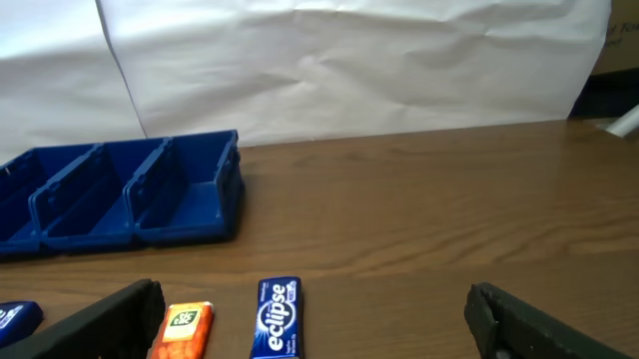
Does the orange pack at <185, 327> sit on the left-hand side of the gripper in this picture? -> Yes.
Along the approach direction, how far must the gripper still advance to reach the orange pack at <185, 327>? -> 10.2 cm.
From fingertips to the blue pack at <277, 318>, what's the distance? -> 18.0 cm.
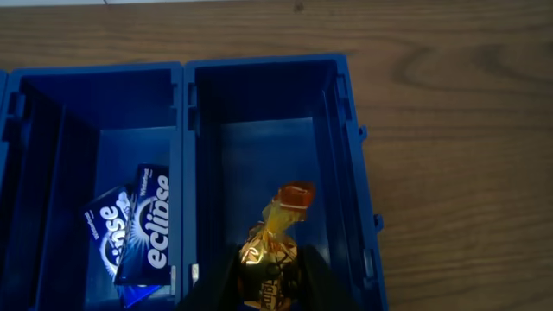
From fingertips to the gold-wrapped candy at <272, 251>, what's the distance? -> 1.9 cm.
